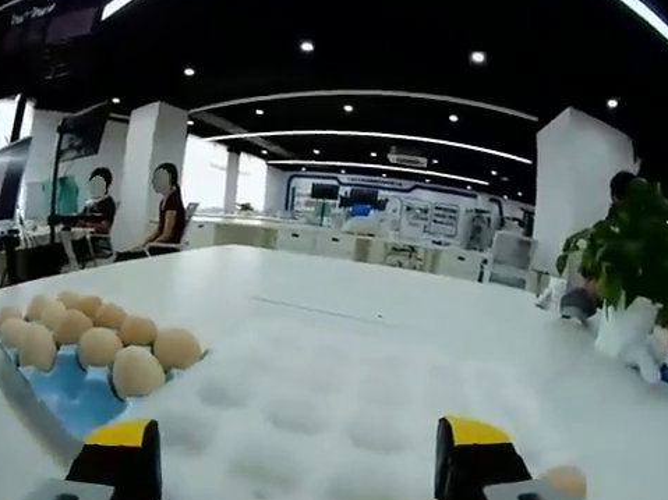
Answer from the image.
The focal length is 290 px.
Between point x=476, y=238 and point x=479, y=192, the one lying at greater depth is point x=479, y=192.
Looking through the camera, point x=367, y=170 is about 6.10 m away.
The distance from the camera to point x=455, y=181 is 5.84 m.
